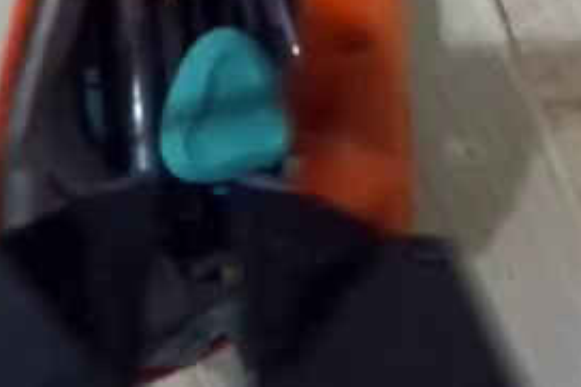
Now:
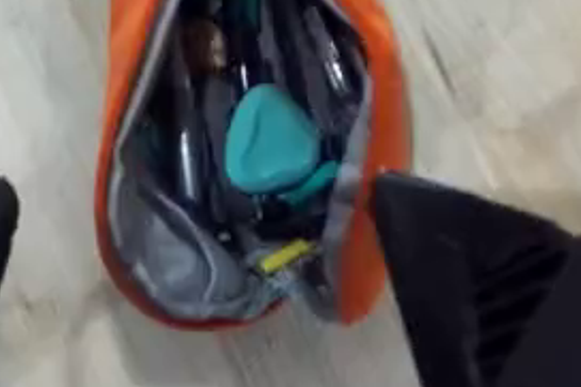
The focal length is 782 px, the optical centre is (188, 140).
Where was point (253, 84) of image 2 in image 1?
[209, 27]
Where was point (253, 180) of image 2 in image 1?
[198, 167]
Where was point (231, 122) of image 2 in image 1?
[173, 84]
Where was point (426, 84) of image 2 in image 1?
[475, 30]
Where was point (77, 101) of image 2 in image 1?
[4, 37]
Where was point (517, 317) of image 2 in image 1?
on the gripper
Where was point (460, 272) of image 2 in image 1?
on the gripper
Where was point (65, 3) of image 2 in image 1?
out of view
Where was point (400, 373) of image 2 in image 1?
out of view
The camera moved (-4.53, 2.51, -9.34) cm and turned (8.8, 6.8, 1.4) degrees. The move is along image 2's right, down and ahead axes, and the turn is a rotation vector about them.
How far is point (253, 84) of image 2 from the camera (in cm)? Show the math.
In image 1: (209, 27)
Lens distortion: small
Without the rotation = (209, 27) rotated by (-8.8, -6.8, -1.4) degrees = (115, 148)
Parallax in x = 115 − 253 = -138 px
Pixels from centre = 115 − 188 = -73 px
Depth = (focal length × move right − pixels from centre × move ahead) / parallax = (782 × (-4.53) − (-73) × (-9.34)) / (-138) = (-3542.46 − 681.82) / (-138) = -4224.28 / (-138) = 30.6 cm
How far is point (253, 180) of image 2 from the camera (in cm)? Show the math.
In image 1: (198, 167)
Lens distortion: small
Without the rotation = (198, 167) rotated by (-8.8, -6.8, -1.4) degrees = (106, 290)
Parallax in x = 106 − 253 = -147 px
Pixels from centre = 106 − 188 = -82 px
Depth = (focal length × move right − pixels from centre × move ahead) / parallax = (782 × (-4.53) − (-82) × (-9.34)) / (-147) = (-3542.46 − 765.88) / (-147) = -4308.34 / (-147) = 29.3 cm
